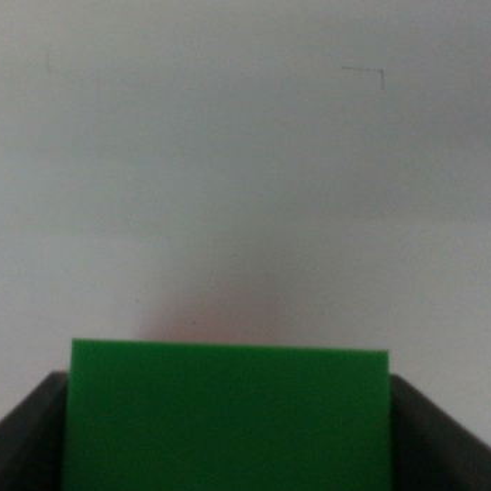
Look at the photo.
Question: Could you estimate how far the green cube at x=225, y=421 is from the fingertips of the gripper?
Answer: approx. 0.5 inches

